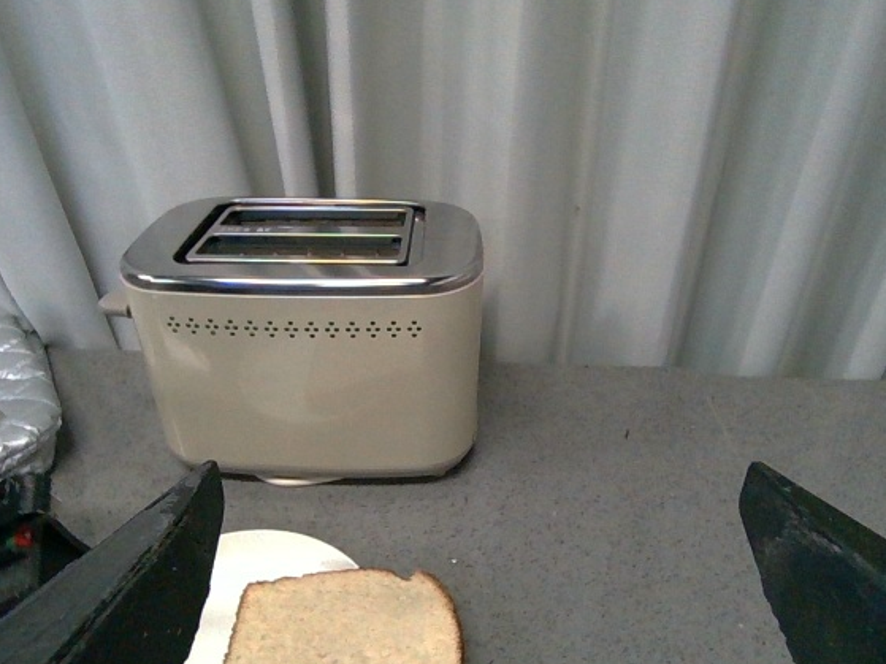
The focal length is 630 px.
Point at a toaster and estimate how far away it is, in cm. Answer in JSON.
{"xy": [309, 328], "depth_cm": 41.2}
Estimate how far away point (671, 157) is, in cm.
53.3
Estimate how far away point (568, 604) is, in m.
0.402
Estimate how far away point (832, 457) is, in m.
0.521
